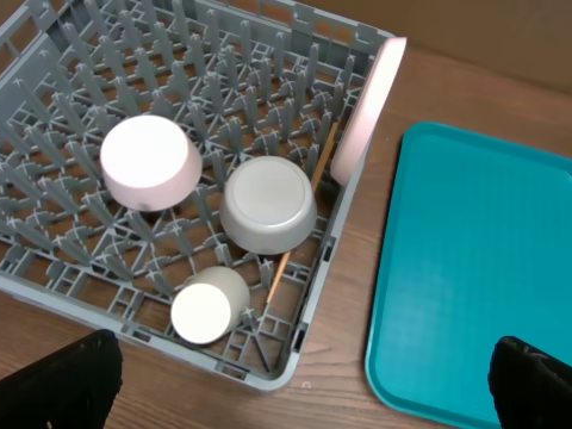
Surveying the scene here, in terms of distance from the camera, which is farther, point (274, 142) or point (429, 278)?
point (274, 142)

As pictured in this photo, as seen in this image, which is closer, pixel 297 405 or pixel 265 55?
pixel 297 405

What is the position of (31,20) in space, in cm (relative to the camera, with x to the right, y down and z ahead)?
(-34.5, -26.3, 54.3)

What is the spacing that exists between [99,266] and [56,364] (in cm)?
44.8

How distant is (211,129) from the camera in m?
0.561

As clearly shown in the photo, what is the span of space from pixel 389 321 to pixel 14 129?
0.563 meters

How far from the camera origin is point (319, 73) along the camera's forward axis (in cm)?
62.4

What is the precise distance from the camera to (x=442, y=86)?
25.09 inches

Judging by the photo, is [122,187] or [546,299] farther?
[546,299]

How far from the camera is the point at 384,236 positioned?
52.5cm

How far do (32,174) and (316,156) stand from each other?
36.8 centimetres

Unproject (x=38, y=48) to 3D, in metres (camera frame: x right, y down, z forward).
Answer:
(-0.335, -0.226, 0.543)

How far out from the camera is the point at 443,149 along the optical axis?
0.583 m

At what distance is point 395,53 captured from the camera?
382 millimetres

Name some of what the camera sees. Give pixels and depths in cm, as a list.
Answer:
- white bowl (149, 161): 44.7 cm

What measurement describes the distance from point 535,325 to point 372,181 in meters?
0.288

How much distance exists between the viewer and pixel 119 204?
51.9 centimetres

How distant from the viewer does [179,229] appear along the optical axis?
0.421 m
